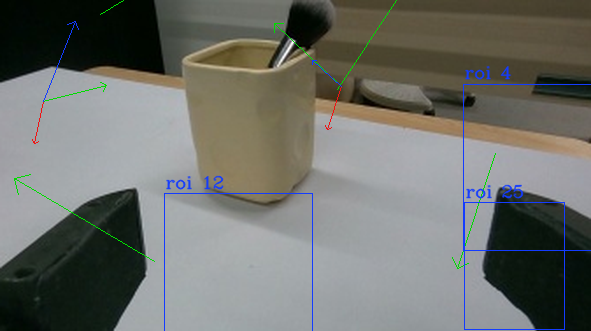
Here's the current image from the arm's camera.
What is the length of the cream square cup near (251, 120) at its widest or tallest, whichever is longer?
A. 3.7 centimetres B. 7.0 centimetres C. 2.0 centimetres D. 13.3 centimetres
D.

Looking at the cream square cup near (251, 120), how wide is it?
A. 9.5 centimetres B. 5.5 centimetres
A.

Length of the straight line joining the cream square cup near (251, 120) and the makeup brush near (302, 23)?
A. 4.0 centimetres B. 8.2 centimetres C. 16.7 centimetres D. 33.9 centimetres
B.

